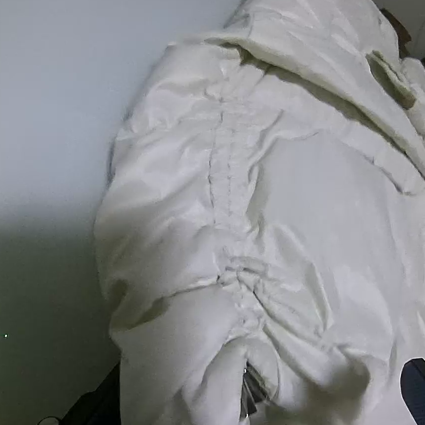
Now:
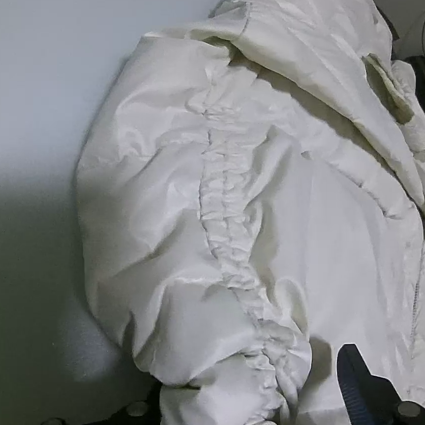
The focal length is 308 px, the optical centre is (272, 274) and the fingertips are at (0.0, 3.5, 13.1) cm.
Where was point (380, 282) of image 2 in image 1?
[396, 251]
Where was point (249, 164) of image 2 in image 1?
[255, 139]
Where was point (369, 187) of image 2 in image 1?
[380, 163]
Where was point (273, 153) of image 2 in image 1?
[279, 131]
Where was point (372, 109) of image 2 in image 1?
[372, 94]
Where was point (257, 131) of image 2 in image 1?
[264, 114]
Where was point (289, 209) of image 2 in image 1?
[292, 174]
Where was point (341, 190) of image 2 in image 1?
[349, 163]
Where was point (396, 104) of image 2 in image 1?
[401, 93]
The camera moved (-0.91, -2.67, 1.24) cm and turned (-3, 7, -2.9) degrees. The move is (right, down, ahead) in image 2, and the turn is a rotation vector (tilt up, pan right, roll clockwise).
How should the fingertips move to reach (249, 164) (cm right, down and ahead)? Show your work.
Same point in image 1: (255, 139)
Lens distortion: too large to triangulate
Depth: about 11.2 cm
Right of the camera: about -0.9 cm
Down from the camera: about -4.2 cm
From the fingertips = (right, down, depth) - fingertips = (-0.9, -4.2, 11.2) - (0.0, 3.5, 13.1) = (-0.9, -7.7, -1.9) cm
Between the fingers? no
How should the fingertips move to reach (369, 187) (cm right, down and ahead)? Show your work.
Same point in image 1: (380, 163)
Lens distortion: too large to triangulate
Depth: about 19.2 cm
Right of the camera: about 6.4 cm
Down from the camera: about -5.8 cm
From the fingertips = (right, down, depth) - fingertips = (6.4, -5.8, 19.2) - (0.0, 3.5, 13.1) = (6.4, -9.3, 6.1) cm
Between the fingers? no
